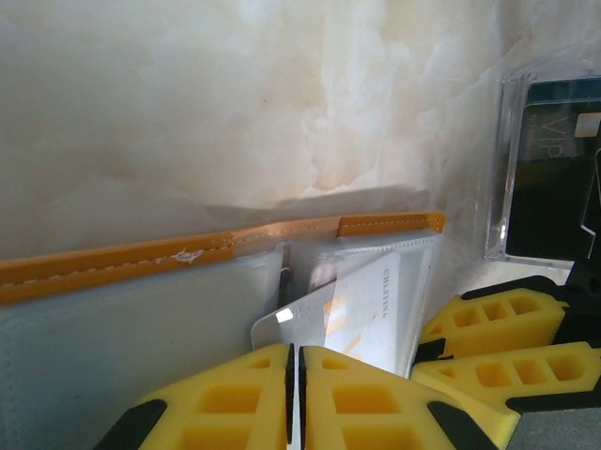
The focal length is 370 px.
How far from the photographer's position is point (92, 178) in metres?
0.070

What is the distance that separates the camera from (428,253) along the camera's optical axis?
0.130 meters

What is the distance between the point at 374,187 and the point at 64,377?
102 millimetres

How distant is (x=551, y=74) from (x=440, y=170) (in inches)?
2.83

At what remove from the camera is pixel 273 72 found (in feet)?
0.294

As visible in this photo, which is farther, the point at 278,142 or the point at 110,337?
the point at 278,142

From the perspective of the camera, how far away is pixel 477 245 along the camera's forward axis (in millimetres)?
206

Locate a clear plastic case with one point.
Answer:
(549, 173)

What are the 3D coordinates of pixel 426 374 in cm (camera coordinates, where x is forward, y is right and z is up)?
(14.2, 5.1, -5.7)

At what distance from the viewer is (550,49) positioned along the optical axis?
201mm

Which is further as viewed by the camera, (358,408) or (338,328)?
(338,328)

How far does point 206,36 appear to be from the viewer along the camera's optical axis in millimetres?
76

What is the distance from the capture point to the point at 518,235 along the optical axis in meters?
0.203

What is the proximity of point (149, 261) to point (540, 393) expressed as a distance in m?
0.129

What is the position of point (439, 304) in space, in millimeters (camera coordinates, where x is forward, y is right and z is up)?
(193, 76, -40)

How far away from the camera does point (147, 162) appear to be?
0.076 meters

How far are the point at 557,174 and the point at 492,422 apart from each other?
126 millimetres

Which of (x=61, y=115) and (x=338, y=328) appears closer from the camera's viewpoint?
(x=61, y=115)
